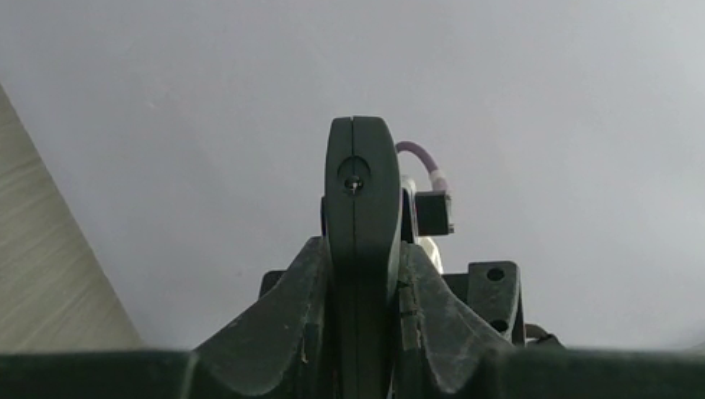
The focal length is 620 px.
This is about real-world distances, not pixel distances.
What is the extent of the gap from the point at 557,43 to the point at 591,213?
0.22 meters

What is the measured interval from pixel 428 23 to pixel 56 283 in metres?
0.50

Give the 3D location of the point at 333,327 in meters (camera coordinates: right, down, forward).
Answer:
(-0.003, 0.023, 0.114)

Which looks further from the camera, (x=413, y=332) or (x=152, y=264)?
(x=152, y=264)

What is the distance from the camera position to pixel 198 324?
798mm

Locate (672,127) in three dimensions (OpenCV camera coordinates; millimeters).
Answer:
(406, -91, 769)

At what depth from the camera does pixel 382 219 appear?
10.8 centimetres

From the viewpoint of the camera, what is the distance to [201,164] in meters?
0.75

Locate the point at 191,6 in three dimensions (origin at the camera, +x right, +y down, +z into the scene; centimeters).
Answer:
(-18.3, -22.1, 70.6)

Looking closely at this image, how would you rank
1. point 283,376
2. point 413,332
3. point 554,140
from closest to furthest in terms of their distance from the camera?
point 283,376 < point 413,332 < point 554,140

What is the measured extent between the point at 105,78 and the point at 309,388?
2.337ft

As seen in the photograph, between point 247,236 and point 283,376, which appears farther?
point 247,236

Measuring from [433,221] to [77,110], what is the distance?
0.55 metres

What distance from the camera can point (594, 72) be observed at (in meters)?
0.75

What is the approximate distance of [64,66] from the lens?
0.71 m

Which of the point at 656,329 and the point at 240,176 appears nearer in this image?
the point at 240,176

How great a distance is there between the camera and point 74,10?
27.48 inches

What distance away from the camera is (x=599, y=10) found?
2.397ft

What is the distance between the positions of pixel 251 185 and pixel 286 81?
132mm

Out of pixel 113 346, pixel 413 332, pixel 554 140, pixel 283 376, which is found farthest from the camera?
pixel 554 140

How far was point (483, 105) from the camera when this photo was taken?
0.75 meters

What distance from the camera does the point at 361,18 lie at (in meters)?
0.72

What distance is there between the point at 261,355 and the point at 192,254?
721mm
